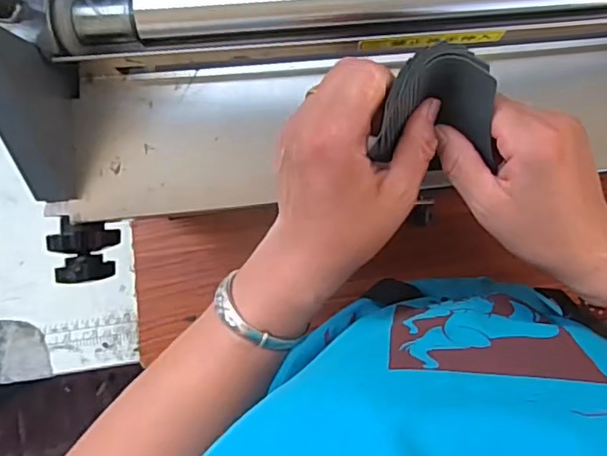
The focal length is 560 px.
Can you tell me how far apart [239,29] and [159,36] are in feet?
0.182

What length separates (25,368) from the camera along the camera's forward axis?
619mm

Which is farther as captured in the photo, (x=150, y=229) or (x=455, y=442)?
(x=150, y=229)

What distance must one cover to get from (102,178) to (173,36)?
10.8 cm

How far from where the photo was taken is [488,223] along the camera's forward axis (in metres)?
0.297

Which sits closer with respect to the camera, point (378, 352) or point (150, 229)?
point (378, 352)

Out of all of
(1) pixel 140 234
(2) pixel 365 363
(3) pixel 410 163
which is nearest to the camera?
(2) pixel 365 363

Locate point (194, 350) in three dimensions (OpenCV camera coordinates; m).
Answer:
(-0.059, 0.068, 0.349)

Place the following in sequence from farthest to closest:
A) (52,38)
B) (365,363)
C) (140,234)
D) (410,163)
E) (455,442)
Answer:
(140,234) → (52,38) → (410,163) → (365,363) → (455,442)

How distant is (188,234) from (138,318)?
93 mm

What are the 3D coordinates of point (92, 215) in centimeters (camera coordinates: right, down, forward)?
(-13.9, -1.1, 41.3)

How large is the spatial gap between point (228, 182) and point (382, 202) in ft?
0.479

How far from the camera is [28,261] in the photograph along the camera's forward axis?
619 mm

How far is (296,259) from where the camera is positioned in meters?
0.316

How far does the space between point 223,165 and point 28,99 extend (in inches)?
4.82

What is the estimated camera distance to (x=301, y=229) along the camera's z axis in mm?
314

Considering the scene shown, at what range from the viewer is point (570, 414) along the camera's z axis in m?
0.208

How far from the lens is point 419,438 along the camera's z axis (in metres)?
0.203

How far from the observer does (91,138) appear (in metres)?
0.413

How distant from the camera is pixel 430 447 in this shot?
0.199 metres

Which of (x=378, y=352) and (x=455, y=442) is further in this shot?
(x=378, y=352)

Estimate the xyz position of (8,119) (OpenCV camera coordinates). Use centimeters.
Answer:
(-17.2, -6.7, 36.3)

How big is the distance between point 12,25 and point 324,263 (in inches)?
9.46
